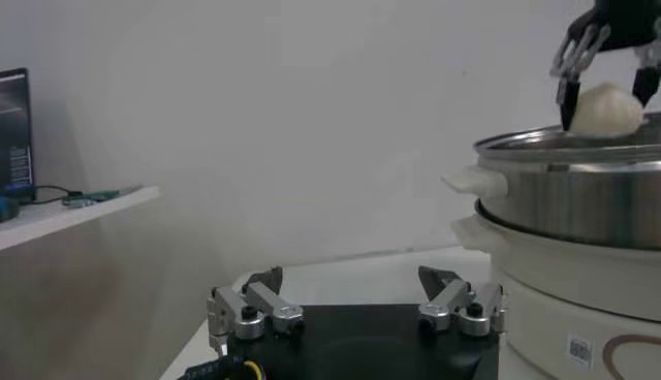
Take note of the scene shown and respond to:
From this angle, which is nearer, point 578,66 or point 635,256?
point 635,256

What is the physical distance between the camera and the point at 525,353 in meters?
0.333

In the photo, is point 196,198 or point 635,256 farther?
point 196,198

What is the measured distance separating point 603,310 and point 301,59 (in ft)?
1.909

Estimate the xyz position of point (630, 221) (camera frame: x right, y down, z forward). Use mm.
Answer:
(210, 20, 237)

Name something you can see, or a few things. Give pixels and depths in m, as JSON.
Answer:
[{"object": "steamer wall", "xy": [578, 197], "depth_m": 0.256}]

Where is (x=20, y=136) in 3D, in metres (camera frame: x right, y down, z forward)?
(-0.601, -0.108, 0.644)

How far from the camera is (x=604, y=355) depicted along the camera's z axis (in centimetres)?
26.8

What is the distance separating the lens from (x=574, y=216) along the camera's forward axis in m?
0.262

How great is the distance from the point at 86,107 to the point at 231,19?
364mm

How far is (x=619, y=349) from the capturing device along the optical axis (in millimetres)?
261

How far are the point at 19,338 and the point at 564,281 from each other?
44.72 inches

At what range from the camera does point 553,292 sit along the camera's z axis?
29.3 centimetres

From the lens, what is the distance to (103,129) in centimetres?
70.8

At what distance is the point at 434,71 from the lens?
62.2cm

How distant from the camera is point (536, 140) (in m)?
0.431

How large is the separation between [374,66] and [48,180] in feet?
2.444

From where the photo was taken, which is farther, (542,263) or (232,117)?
(232,117)
